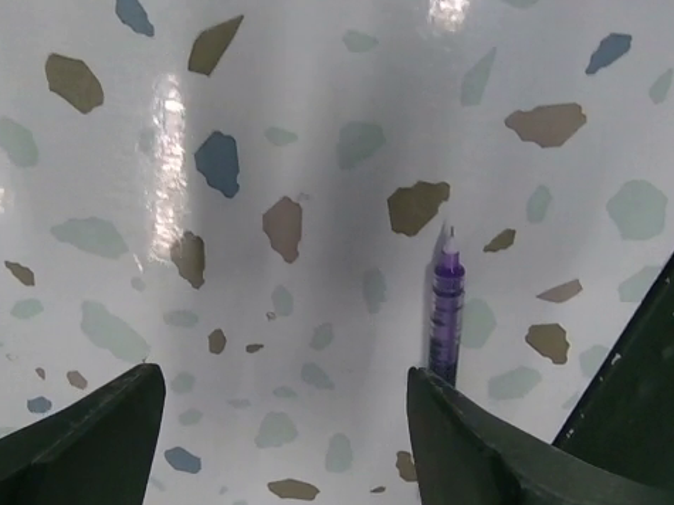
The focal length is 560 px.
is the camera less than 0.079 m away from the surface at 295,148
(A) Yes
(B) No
B
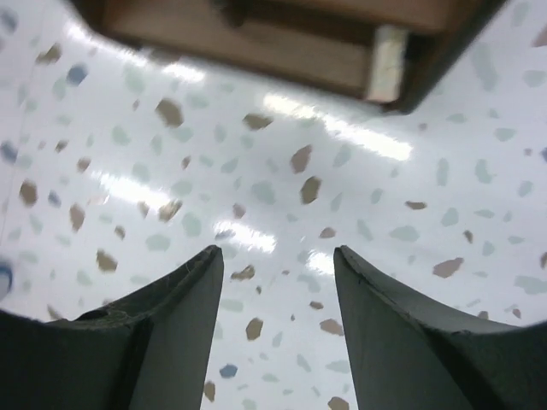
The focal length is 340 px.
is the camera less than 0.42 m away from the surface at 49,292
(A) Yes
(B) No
A
